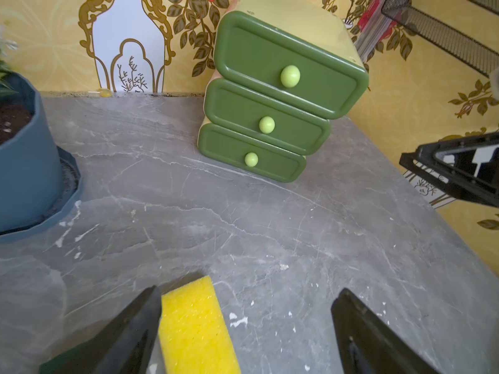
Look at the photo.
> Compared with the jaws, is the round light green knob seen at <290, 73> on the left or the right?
right
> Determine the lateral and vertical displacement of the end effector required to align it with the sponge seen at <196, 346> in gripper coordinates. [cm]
left 5.0 cm and down 15.8 cm
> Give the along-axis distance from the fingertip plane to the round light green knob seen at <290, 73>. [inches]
about 8.5 in
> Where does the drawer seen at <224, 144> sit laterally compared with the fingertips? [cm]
left 3.4 cm
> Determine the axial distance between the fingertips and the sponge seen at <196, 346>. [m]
about 0.062 m
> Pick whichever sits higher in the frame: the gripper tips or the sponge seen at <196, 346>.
the gripper tips
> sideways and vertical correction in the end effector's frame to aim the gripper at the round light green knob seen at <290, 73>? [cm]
right 5.6 cm and up 8.3 cm
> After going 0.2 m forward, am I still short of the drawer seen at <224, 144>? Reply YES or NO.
YES
